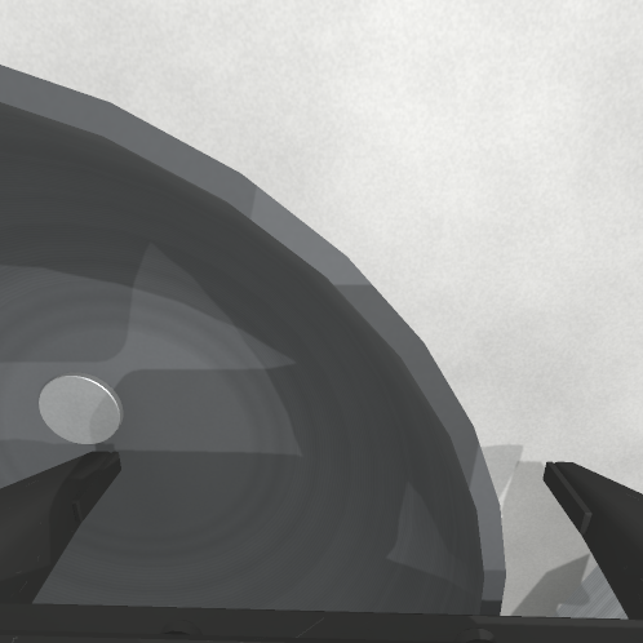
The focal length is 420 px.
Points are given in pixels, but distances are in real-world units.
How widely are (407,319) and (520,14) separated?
5.9 centimetres

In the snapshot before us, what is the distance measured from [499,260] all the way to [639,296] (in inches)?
1.30

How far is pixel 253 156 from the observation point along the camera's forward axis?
3.30 inches

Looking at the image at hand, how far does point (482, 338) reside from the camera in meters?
0.10

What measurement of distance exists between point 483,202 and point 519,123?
0.01 m

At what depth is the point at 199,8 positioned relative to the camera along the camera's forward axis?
76 millimetres

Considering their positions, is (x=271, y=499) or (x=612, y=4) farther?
(x=271, y=499)

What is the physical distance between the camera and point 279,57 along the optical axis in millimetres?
78

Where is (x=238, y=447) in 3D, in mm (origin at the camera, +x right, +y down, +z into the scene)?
(-20, 31, 103)

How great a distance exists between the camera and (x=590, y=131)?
0.265ft

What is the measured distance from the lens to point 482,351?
9.7 centimetres

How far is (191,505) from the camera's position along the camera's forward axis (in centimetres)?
10.9

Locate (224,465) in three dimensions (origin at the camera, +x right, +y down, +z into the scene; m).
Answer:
(-0.024, 0.036, 0.105)

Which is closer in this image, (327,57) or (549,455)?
(327,57)

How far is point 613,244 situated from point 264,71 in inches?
3.09

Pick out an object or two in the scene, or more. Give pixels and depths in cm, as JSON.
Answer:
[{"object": "coin", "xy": [80, 408], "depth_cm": 9.7}, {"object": "bowl", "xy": [208, 377], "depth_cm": 9.6}]

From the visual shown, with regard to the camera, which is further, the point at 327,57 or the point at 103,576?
the point at 103,576

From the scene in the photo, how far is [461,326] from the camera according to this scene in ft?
0.31
